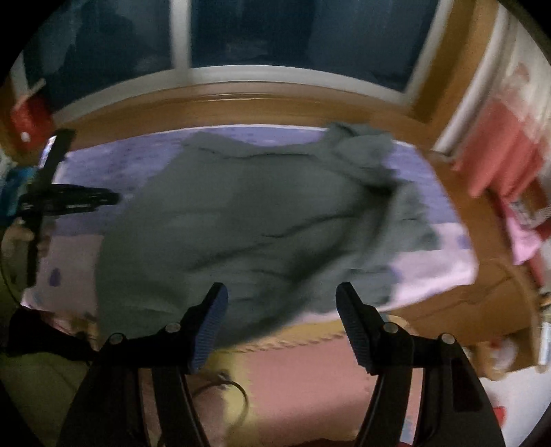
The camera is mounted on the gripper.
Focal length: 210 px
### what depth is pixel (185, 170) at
approx. 38.3 centimetres

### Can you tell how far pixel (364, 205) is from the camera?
approx. 39.0 centimetres

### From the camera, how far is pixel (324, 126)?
approx. 49.5 centimetres

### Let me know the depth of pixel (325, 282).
approx. 28.4 centimetres

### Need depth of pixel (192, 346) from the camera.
approx. 6.9 centimetres

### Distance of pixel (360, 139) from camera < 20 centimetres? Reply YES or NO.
NO

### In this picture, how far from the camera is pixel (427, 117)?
approx. 48.1 centimetres

